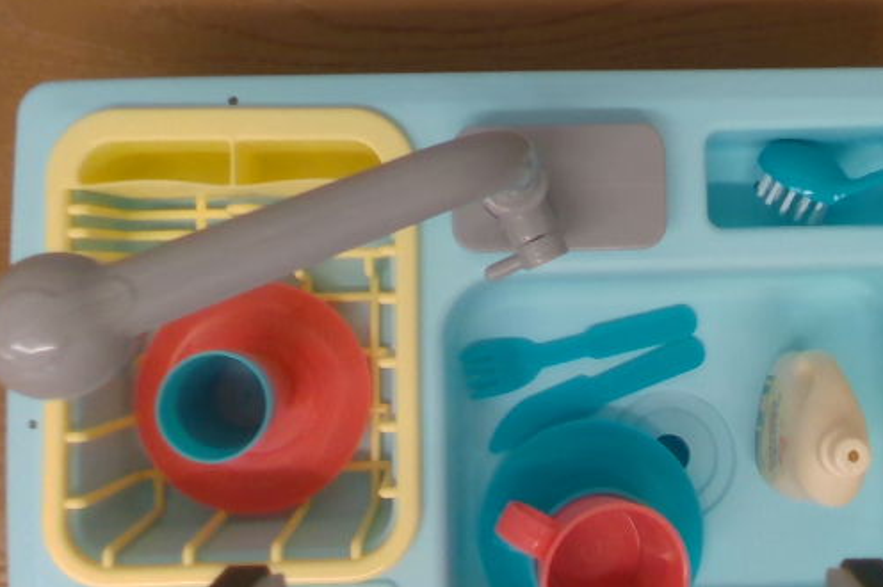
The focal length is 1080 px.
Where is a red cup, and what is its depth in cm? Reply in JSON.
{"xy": [613, 564], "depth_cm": 45.6}
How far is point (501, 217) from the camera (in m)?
0.385
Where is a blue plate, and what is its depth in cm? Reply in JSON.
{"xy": [581, 458], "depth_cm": 47.9}
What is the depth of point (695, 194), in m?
0.433
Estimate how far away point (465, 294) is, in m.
0.438
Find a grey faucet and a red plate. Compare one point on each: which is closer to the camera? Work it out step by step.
Grey faucet: at (66, 319), depth ≈ 22.8 cm
Red plate: at (276, 324), depth ≈ 46.6 cm
Comparison: 22.8 < 46.6
Closer: grey faucet
